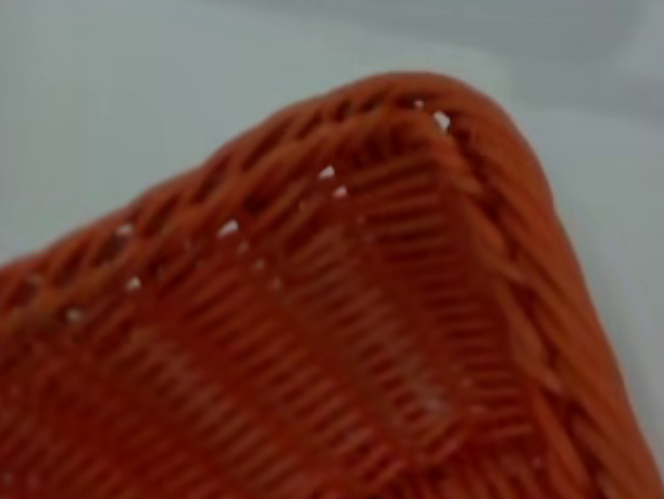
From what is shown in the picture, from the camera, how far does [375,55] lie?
19.67 inches

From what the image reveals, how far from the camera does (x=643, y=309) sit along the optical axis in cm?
41.9

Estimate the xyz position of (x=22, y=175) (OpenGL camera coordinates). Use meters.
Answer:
(-0.102, 0.024, -0.467)

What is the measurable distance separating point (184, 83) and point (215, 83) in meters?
0.011

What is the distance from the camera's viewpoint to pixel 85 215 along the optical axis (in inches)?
17.90

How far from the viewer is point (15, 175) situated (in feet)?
1.534

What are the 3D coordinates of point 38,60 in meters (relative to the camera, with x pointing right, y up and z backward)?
(-0.105, 0.068, -0.506)

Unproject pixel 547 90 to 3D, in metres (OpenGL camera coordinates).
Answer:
(0.074, 0.054, -0.484)

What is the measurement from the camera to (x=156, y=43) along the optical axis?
0.509m

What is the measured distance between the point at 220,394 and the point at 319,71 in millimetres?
176

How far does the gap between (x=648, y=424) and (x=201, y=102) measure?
0.189 meters

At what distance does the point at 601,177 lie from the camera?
456mm

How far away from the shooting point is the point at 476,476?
37.0 centimetres

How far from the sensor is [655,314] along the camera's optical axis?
16.44 inches

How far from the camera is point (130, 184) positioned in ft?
1.518

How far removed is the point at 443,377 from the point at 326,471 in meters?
0.039
